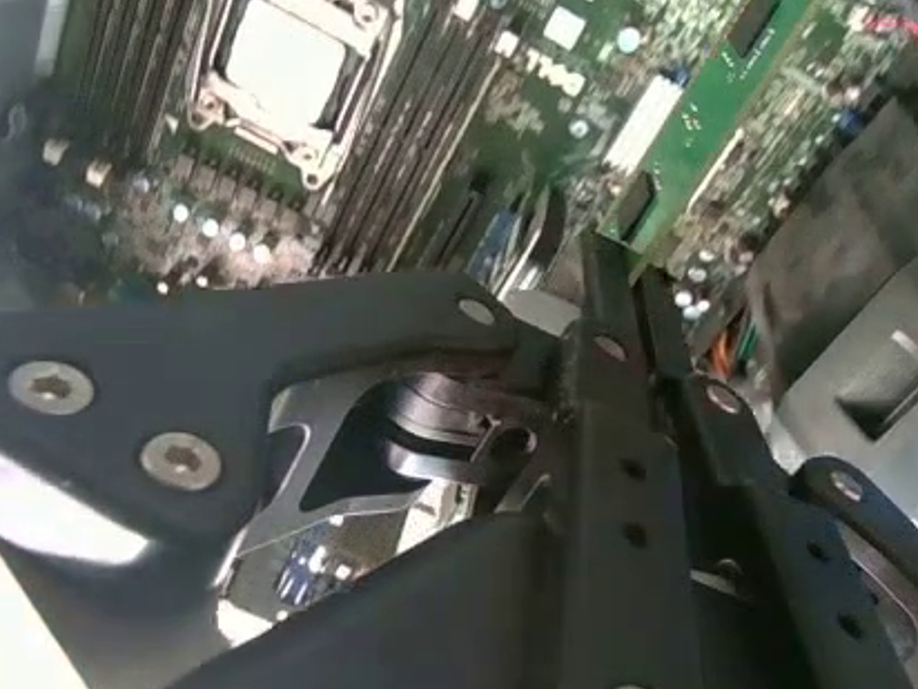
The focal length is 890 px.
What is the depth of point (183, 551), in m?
0.070
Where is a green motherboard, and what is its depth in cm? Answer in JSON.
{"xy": [569, 36], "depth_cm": 36.0}
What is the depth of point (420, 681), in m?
0.069
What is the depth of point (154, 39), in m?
0.374
